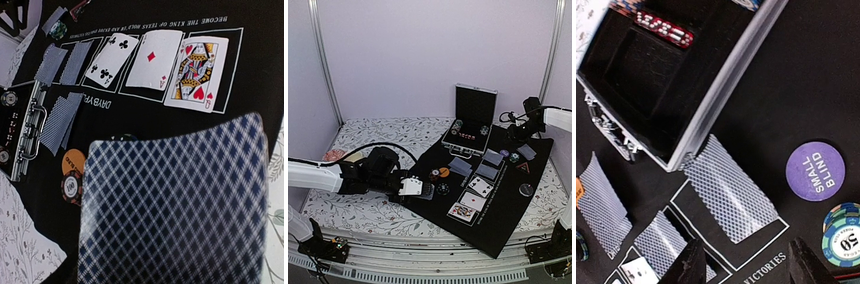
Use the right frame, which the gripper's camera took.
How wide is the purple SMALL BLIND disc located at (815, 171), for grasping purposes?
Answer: Roughly 4.7 centimeters.
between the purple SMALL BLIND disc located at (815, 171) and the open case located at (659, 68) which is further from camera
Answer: The open case is further away.
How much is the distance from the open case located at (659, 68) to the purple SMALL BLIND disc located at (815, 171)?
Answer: Straight line: 17.9 centimeters.
